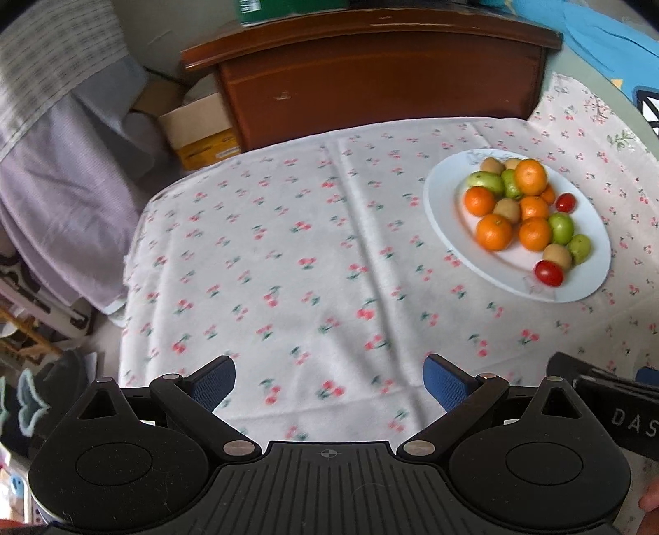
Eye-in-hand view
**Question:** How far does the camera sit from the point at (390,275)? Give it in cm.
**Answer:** 24.5 centimetres

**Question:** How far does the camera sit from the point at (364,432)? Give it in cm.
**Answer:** 18.0 centimetres

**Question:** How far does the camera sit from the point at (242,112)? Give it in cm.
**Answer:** 32.4 centimetres

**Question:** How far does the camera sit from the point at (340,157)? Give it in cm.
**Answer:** 34.1 centimetres

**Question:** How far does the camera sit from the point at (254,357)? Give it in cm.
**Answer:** 22.0 centimetres

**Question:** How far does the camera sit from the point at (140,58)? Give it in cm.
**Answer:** 47.6 centimetres

